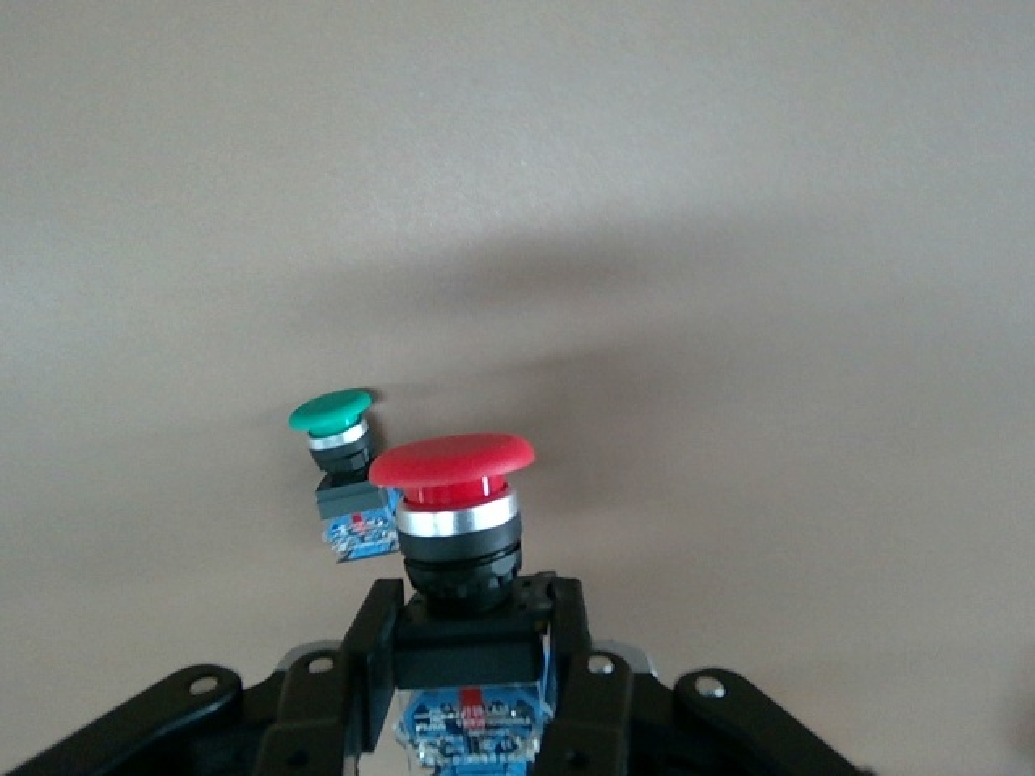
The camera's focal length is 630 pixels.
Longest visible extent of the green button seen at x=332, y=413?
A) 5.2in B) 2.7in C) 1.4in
C
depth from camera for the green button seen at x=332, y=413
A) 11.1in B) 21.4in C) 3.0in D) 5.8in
A
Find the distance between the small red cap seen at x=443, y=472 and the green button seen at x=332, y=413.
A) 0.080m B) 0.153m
B
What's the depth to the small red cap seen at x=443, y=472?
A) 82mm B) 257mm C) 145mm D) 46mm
C
